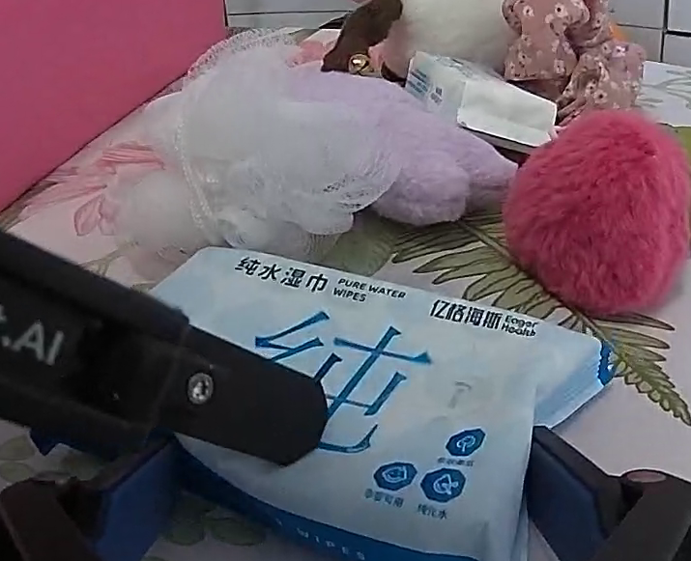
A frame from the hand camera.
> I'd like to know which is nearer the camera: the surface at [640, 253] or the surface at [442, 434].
the surface at [442, 434]
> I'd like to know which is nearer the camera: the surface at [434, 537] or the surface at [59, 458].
the surface at [434, 537]
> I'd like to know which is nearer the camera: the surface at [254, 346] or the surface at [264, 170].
the surface at [254, 346]
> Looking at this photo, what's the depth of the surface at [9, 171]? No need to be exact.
11 in
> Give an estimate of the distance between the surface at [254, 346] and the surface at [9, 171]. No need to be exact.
7 in
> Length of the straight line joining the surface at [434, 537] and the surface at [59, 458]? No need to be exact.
4 in
